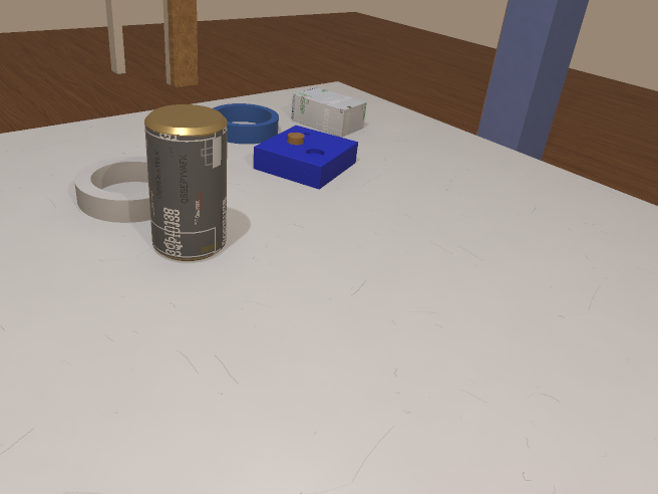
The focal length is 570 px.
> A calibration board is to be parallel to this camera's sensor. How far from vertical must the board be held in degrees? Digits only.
31
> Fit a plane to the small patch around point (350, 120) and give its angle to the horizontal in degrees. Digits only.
90
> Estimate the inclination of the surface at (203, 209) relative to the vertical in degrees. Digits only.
0
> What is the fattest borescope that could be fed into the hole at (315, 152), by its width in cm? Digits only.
2
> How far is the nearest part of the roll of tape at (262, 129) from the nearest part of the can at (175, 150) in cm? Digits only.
22
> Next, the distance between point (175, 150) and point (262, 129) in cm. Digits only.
31
